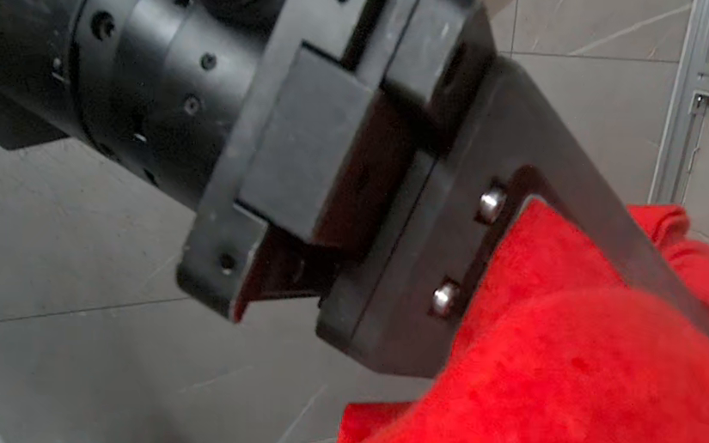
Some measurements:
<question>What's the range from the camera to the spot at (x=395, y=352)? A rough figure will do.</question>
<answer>Looks like 12 centimetres.</answer>
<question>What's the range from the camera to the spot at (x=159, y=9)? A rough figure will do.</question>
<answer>Looks like 13 centimetres.</answer>
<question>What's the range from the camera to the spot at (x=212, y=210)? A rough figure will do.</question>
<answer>Looks like 10 centimetres.</answer>
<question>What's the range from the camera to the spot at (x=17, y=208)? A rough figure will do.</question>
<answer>Looks like 63 centimetres.</answer>
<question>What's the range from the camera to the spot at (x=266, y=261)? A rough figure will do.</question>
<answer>Looks like 10 centimetres.</answer>
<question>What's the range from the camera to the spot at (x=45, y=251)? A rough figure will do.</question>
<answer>Looks like 64 centimetres.</answer>
